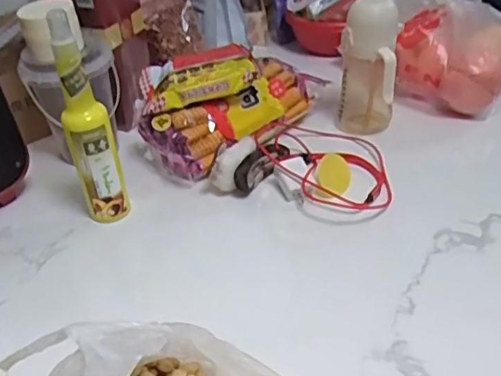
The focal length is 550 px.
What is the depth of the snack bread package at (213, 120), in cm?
76.4
